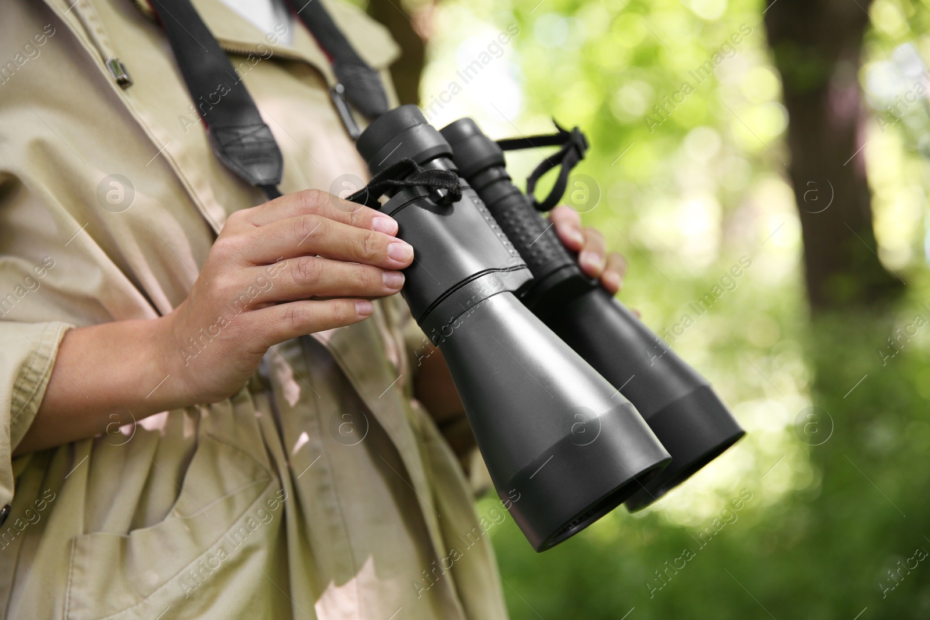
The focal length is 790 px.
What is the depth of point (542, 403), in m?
0.329
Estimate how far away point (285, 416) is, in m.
0.413
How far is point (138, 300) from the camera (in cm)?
38.6
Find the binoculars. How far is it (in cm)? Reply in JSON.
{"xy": [535, 339], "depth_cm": 34.6}
